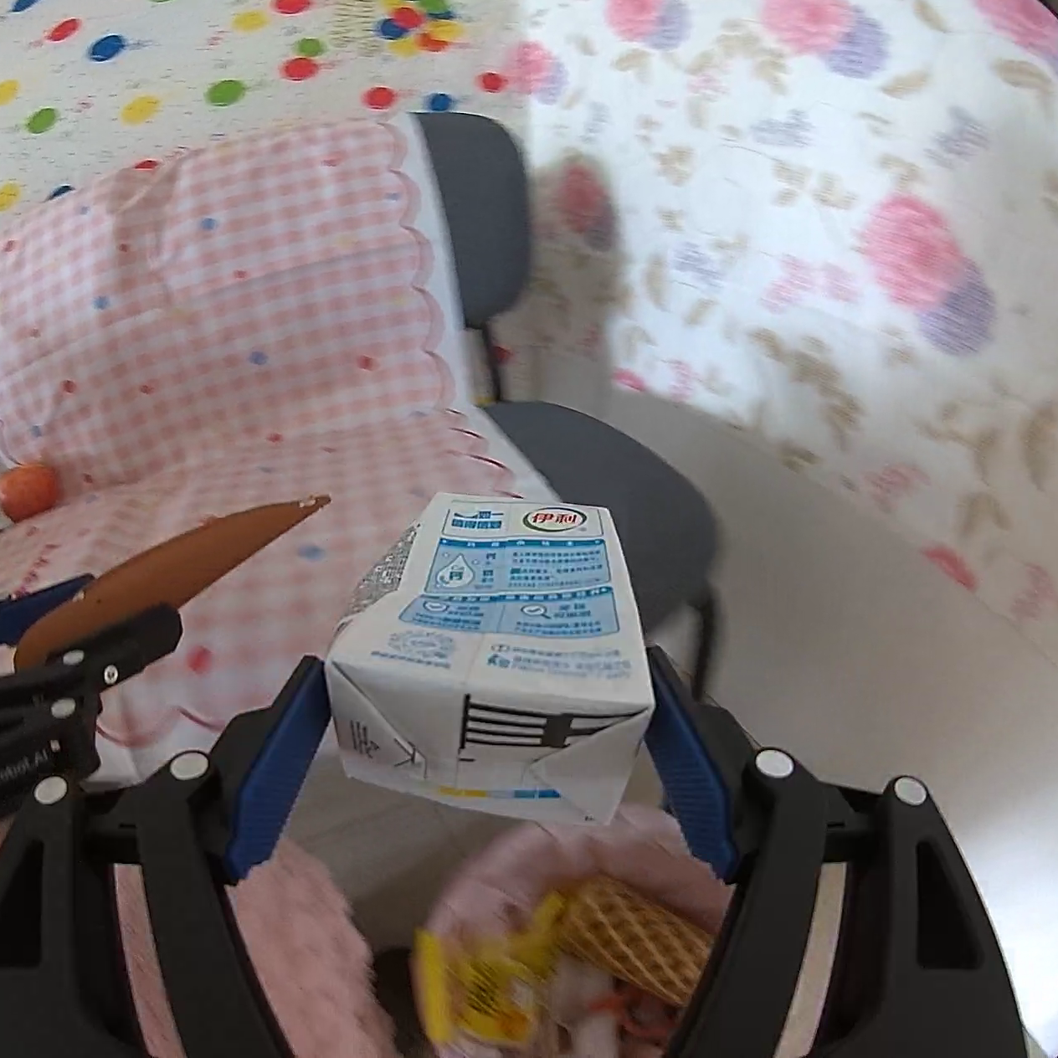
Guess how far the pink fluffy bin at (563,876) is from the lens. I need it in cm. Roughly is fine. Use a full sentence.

In this image, the depth of the pink fluffy bin at (563,876) is roughly 37 cm.

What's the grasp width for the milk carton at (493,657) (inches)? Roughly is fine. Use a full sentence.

To fit around the milk carton at (493,657), the fingers should spread 3 in.

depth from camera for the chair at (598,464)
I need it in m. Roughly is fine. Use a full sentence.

Measured from the camera, the chair at (598,464) is 0.39 m away.

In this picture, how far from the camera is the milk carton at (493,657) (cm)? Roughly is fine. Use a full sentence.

In this image, the depth of the milk carton at (493,657) is roughly 11 cm.

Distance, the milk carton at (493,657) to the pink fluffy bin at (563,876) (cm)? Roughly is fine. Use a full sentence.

The Euclidean distance from the milk carton at (493,657) to the pink fluffy bin at (563,876) measures 39 cm.

